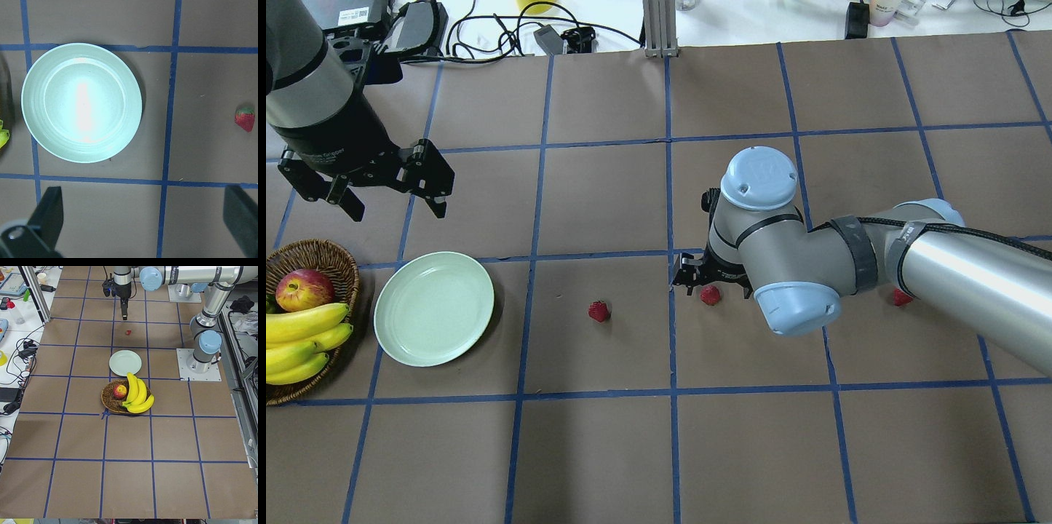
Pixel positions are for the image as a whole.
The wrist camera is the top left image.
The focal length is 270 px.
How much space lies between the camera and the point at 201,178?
0.494m

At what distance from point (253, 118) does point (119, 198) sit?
0.901ft

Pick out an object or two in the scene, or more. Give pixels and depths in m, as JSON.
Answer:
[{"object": "plate", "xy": [81, 103], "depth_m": 0.452}]

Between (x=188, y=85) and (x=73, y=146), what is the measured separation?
22.2cm

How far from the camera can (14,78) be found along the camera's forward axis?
0.450 m

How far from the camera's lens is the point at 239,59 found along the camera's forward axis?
42.8 centimetres

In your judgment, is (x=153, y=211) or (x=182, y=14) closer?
(x=182, y=14)

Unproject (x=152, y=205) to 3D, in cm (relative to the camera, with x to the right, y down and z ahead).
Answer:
(4.5, 14.7, 51.5)

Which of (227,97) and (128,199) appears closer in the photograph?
(227,97)

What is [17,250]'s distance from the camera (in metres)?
0.087

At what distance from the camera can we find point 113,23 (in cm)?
41.8

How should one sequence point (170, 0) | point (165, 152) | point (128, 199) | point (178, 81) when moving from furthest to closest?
point (128, 199)
point (165, 152)
point (178, 81)
point (170, 0)

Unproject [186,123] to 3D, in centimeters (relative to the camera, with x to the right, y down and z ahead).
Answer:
(9.8, -0.9, 46.3)

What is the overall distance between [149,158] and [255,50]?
0.811 ft

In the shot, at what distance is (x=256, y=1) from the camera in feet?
1.318

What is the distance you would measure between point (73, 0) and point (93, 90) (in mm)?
142

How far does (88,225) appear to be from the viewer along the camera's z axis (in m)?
0.533

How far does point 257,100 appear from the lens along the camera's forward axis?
1.466 feet
